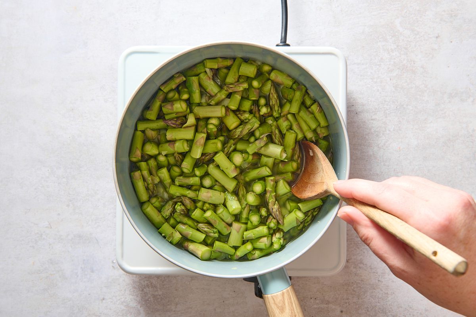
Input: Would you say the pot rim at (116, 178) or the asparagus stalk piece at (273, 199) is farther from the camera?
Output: The asparagus stalk piece is more distant.
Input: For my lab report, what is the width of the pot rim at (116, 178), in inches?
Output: About 7.7 in, judging by the image.
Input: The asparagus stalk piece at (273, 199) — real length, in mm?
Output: Around 46 mm, longest side.
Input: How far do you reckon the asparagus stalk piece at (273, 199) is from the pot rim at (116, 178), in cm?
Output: Around 15.7 cm.
